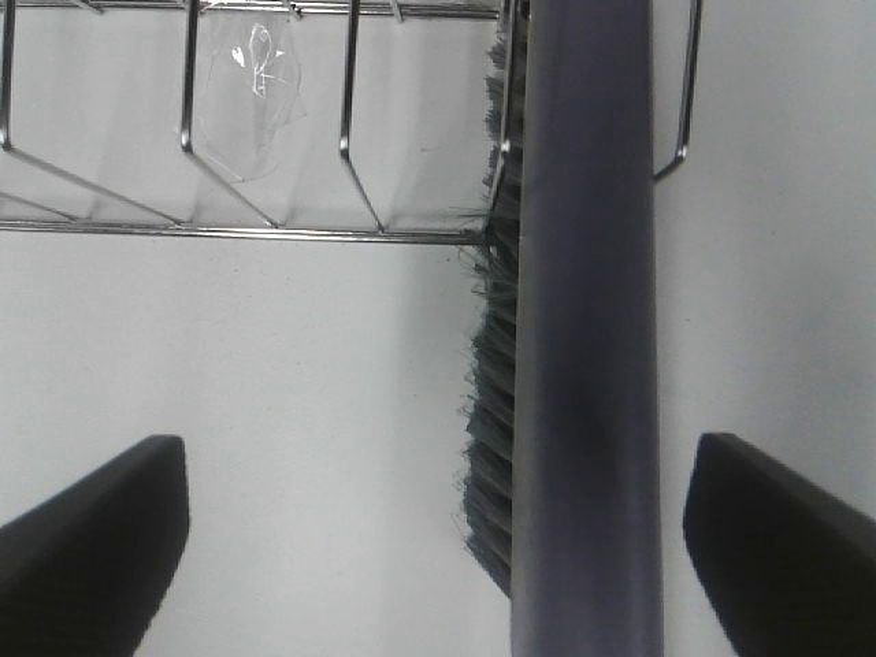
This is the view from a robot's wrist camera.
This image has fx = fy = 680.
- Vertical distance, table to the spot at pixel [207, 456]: 0.0 centimetres
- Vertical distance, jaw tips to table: 13.9 centimetres
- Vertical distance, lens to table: 25.9 centimetres
